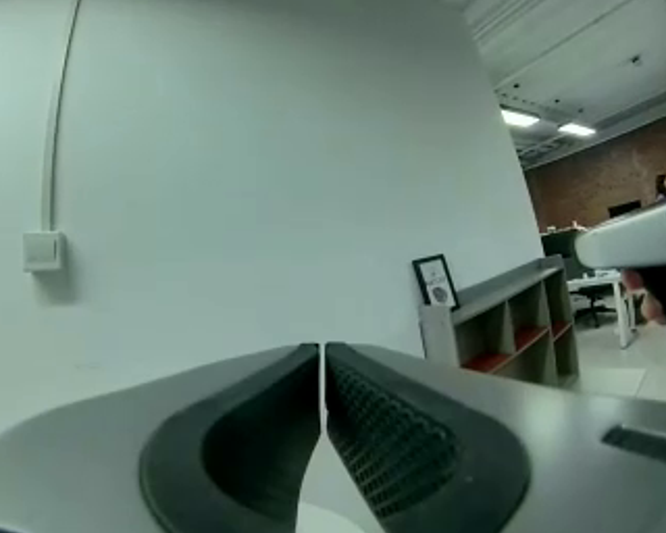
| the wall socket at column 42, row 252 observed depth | 534 mm |
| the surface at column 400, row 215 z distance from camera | 1061 mm |
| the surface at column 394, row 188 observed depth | 1058 mm |
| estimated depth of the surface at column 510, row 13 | 1577 mm |
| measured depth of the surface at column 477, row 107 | 1387 mm |
